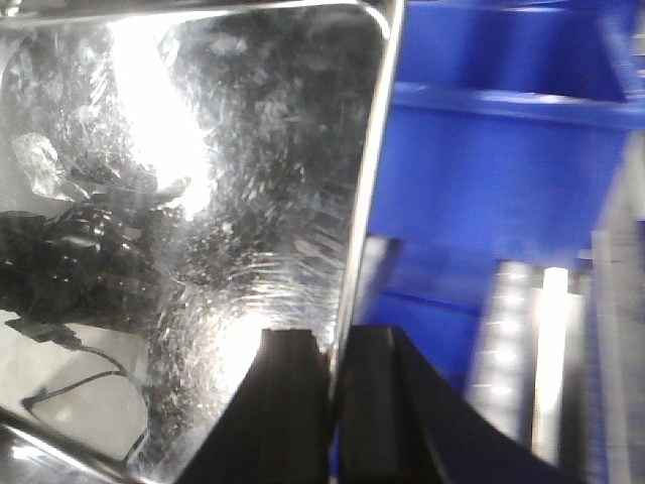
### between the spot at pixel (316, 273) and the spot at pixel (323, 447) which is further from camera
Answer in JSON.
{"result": "spot at pixel (316, 273)"}

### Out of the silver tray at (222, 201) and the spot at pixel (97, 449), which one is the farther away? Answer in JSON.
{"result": "spot at pixel (97, 449)"}

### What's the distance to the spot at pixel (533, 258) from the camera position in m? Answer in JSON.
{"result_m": 0.484}

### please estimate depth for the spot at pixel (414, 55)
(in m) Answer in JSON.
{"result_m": 0.760}

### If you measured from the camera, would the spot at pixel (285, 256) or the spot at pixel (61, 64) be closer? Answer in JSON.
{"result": "spot at pixel (285, 256)"}

